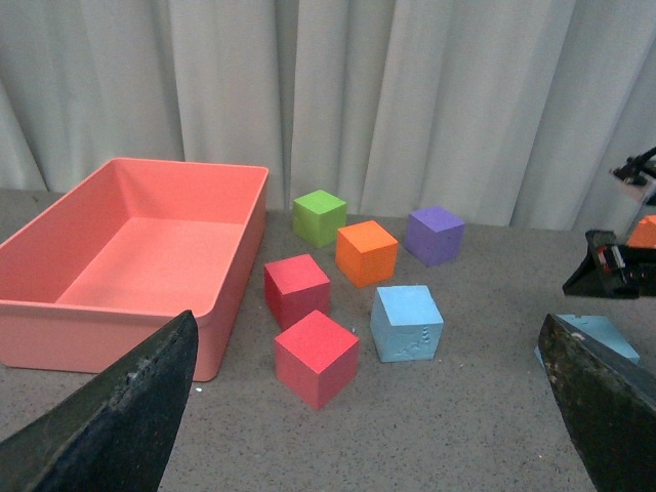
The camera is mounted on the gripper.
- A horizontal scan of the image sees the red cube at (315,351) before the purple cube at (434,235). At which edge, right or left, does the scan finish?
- Right
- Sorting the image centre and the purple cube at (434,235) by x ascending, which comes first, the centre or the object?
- The centre
